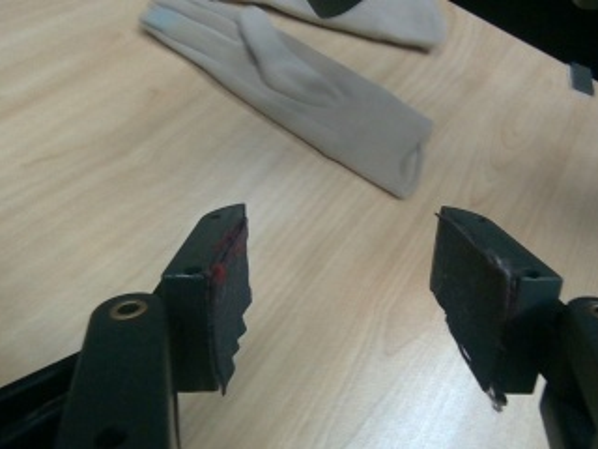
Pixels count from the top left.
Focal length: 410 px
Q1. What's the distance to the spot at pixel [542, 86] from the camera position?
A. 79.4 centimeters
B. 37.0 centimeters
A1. B. 37.0 centimeters

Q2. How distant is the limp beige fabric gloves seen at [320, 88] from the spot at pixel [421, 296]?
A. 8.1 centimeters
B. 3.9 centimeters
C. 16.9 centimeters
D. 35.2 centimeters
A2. C. 16.9 centimeters

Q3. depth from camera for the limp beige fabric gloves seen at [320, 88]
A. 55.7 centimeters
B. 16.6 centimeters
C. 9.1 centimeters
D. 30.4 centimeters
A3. D. 30.4 centimeters

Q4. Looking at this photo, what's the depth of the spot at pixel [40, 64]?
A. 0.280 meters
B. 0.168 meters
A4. A. 0.280 meters

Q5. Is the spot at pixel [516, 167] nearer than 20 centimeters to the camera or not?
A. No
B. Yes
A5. A. No

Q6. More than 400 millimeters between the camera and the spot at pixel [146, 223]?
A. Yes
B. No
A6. B. No

